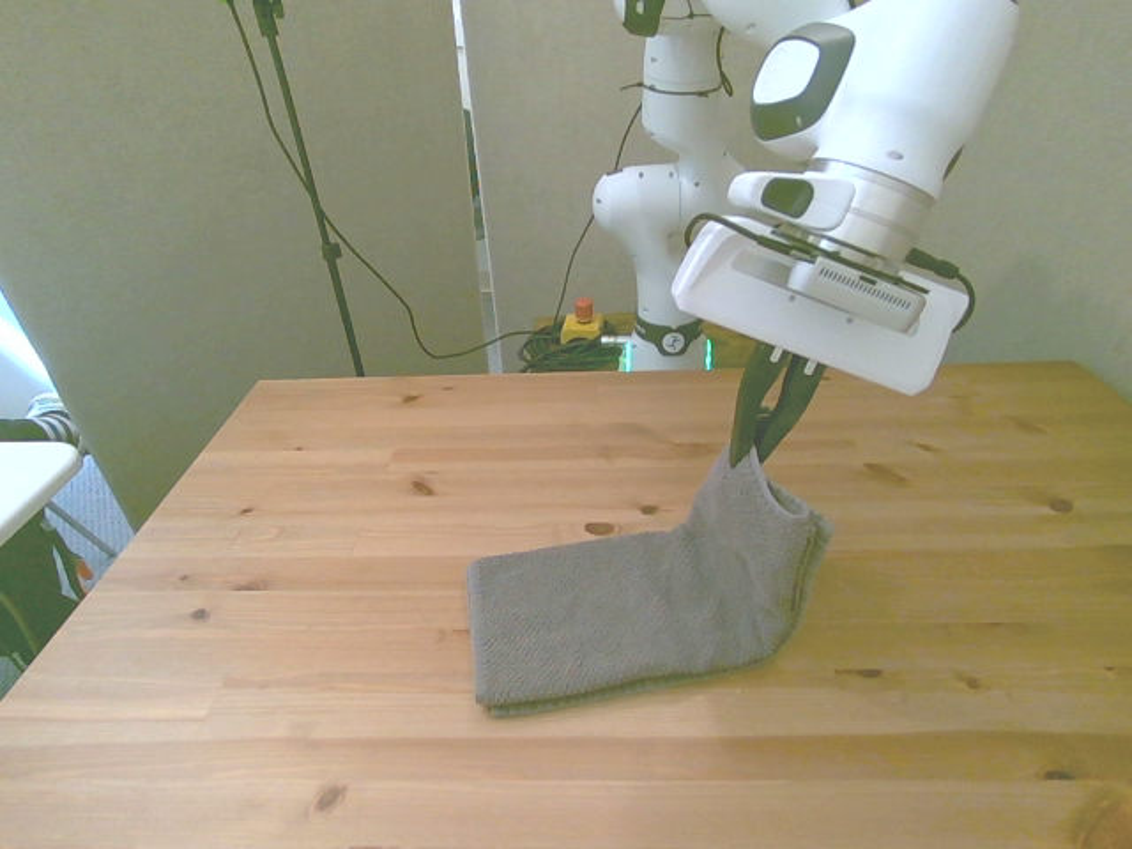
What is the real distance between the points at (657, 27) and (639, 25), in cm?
2.2
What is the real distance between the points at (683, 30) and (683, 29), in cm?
0.5
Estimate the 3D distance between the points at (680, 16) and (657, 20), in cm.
2.6
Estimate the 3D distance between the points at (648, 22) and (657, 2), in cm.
2.7
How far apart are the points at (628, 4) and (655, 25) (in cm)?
4.1
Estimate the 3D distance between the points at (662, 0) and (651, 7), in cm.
1.3
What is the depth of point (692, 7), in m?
0.78
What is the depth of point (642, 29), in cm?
80.8
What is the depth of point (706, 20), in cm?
79.5
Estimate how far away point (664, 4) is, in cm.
77.5
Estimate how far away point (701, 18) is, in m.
0.79
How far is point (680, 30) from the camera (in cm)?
81.5
